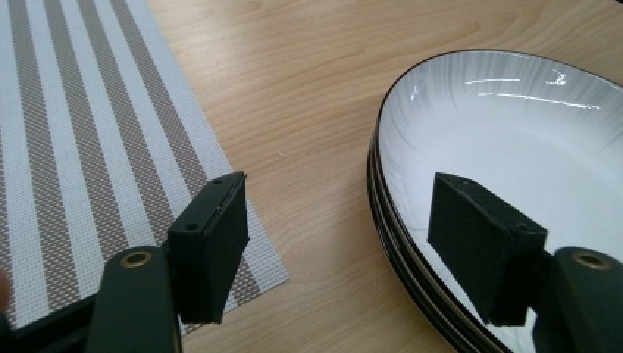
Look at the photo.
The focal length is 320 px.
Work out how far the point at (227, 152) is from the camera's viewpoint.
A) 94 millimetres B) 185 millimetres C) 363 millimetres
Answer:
B)
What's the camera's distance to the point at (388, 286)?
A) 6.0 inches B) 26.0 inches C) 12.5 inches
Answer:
A)
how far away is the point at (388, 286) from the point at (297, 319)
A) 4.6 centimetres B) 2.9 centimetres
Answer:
A)
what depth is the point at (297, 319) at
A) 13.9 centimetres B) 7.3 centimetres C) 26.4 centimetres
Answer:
A)
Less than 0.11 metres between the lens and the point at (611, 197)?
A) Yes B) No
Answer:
B)
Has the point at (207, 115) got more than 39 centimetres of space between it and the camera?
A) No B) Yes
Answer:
A)
